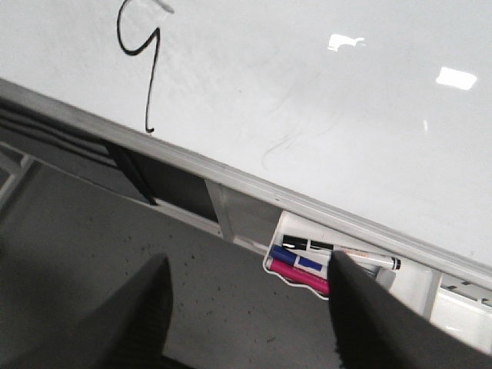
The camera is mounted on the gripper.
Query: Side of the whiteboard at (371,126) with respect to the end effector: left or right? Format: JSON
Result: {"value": "right"}
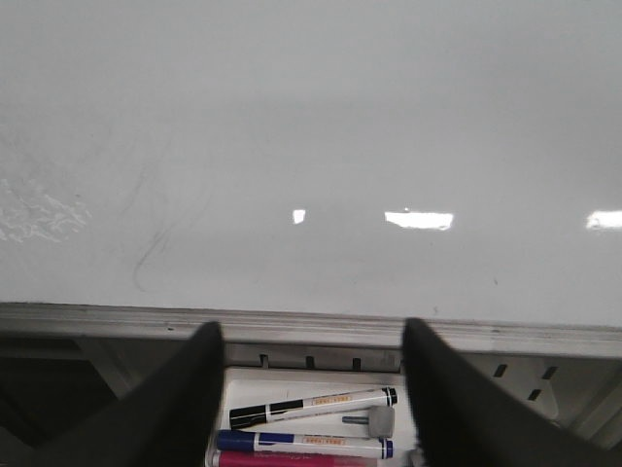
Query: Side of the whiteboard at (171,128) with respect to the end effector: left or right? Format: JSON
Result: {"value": "left"}
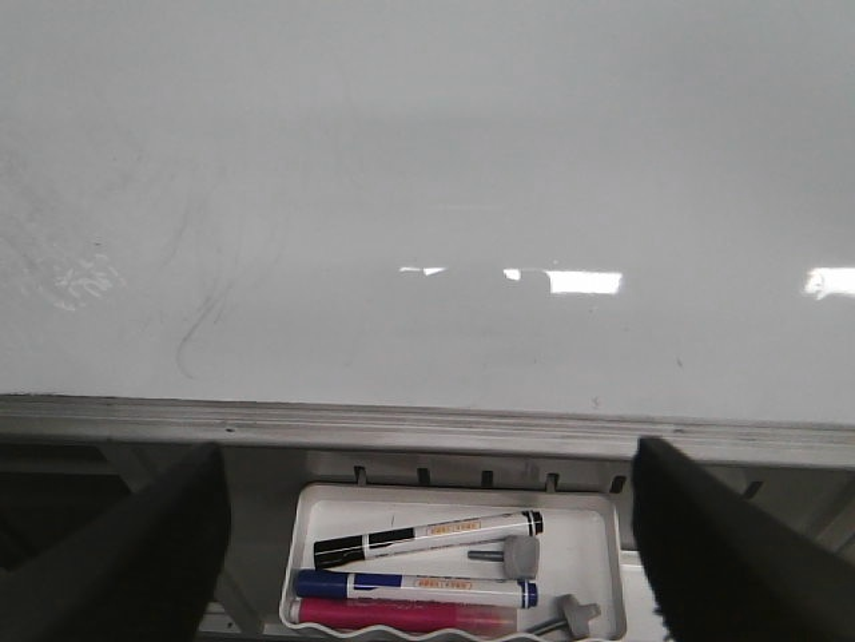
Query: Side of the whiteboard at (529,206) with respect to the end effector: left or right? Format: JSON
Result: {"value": "right"}
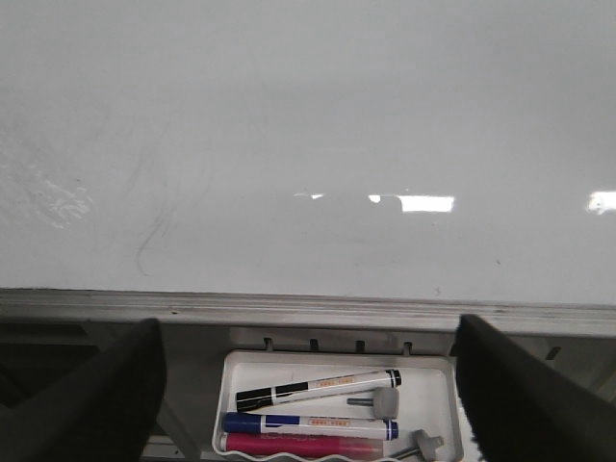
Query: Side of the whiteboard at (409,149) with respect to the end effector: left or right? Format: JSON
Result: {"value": "right"}
